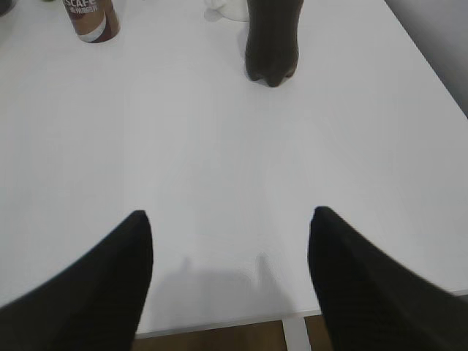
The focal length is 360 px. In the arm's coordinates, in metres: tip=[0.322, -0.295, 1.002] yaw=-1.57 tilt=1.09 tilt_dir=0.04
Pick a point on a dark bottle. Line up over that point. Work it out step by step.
Dark bottle: at (271, 43)
Where the gripper would land: (250, 346)
Error right in the picture ≈ 0.037 m
Error up in the picture ≈ 0.260 m
Picture right, in the arm's axes = (cos(yaw), sin(yaw)) = (cos(-1.57), sin(-1.57)) = (0.001, -1.000)
Picture up, in the arm's axes = (-sin(yaw), cos(yaw)) = (1.000, 0.001)
Move = error right × picture right + error up × picture up = 0.037 × (0.001, -1.000) + 0.260 × (1.000, 0.001) = (0.260, -0.037) m
Target = tip + move = (0.322, -0.295) + (0.260, -0.037) = (0.582, -0.332) m
Distance to move = √(0.260² + (-0.037)²) = 0.263 m
Already lined up (within 0.02 m)? 0.263 ≥ 0.02, so no
